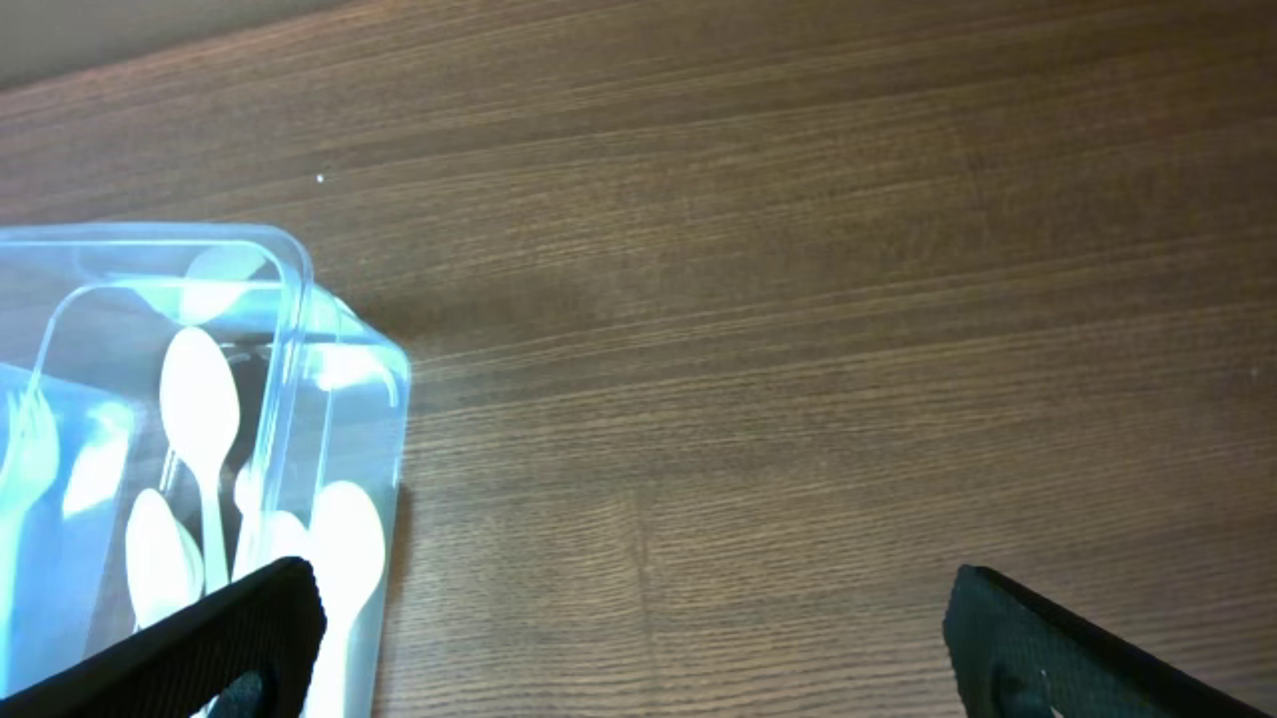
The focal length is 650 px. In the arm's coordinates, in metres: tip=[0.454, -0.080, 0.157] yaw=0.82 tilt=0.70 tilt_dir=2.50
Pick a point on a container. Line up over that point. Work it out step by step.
Container: at (108, 286)
Where the gripper would land: (673, 555)
Error right in the picture: about -0.210 m
Error up in the picture: about 0.098 m
Picture right, in the arm's axes = (cos(yaw), sin(yaw)) = (cos(0.82), sin(0.82)) = (0.682, 0.731)
Picture up, in the arm's axes = (-sin(yaw), cos(yaw)) = (-0.731, 0.682)
Move = error right * picture right + error up * picture up = -0.210 * (0.682, 0.731) + 0.098 * (-0.731, 0.682) = (-0.215, -0.087) m
Target = tip + move = (0.454, -0.080) + (-0.215, -0.087) = (0.239, -0.167) m
Length of the move = sqrt((-0.215)^2 + (-0.087)^2) = 0.232 m
Lined up to begin with (within 0.02 m)? 0.232 >= 0.02, so no
